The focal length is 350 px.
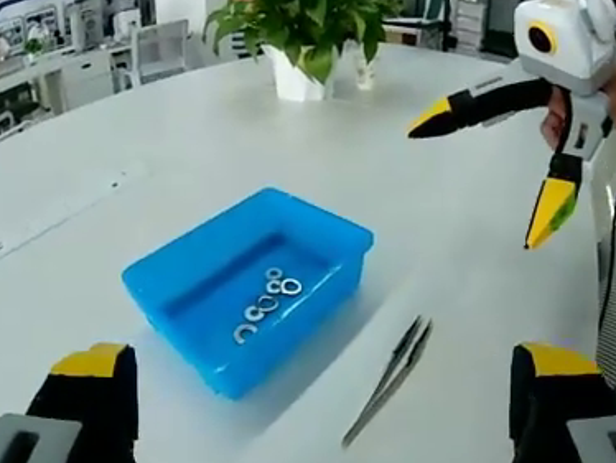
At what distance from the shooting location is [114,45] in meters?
2.253

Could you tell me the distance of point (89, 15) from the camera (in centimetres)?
227.8

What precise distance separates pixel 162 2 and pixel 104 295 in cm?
385.4

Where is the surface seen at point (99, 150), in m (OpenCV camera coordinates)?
(-0.387, -0.138, 0.547)

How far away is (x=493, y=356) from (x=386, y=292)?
109 mm

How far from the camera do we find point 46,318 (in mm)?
253

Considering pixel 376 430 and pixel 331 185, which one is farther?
pixel 331 185

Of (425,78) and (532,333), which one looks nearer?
(532,333)

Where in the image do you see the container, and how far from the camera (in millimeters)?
(185, 310), 274 millimeters

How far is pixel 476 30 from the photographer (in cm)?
489.9

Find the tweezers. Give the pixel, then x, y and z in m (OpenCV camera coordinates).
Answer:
(392, 378), at (0.059, 0.106, 0.228)

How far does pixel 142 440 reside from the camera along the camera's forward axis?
183 millimetres

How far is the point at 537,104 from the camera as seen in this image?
0.226 metres

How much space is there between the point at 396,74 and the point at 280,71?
443 mm

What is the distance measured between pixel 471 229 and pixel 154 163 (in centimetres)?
45.7

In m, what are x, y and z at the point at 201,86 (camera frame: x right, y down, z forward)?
(-0.306, -0.404, 0.893)

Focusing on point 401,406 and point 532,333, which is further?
point 532,333

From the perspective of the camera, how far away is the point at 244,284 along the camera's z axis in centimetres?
30.2

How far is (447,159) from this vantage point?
1.646 ft
